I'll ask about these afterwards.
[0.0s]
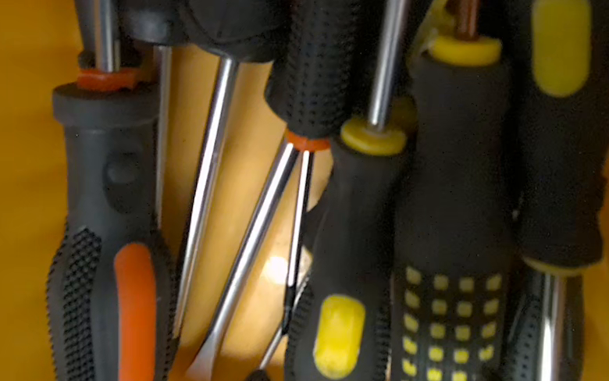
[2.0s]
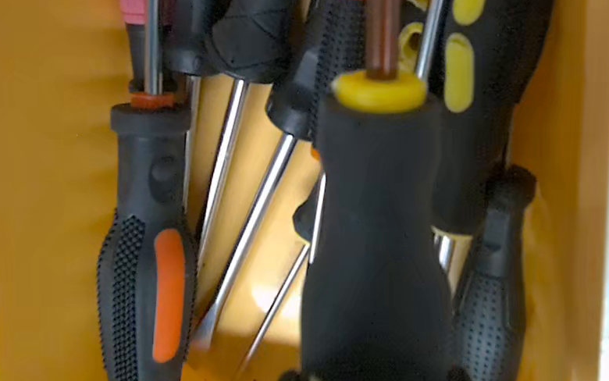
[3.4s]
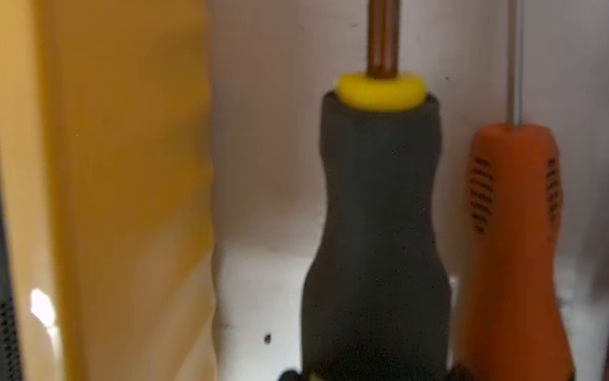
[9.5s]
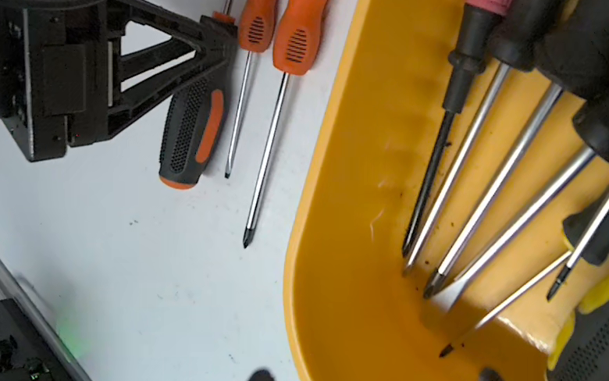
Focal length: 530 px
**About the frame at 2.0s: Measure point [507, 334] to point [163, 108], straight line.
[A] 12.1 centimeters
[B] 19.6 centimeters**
A

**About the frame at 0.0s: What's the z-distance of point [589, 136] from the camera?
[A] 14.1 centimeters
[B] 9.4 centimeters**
B

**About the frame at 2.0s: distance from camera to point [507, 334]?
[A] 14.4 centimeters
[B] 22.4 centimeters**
A

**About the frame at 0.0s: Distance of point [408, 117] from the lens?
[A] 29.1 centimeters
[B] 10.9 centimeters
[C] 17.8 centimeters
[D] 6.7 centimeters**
B

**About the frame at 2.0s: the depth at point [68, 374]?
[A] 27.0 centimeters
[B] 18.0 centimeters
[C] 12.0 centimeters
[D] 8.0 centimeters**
B

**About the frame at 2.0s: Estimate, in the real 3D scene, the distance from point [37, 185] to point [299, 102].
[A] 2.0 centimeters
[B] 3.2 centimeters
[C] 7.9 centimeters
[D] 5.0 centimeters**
C

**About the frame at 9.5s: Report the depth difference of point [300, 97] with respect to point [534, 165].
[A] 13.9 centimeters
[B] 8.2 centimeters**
B

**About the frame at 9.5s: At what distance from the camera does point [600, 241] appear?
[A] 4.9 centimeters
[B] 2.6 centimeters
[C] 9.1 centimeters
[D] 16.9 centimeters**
D

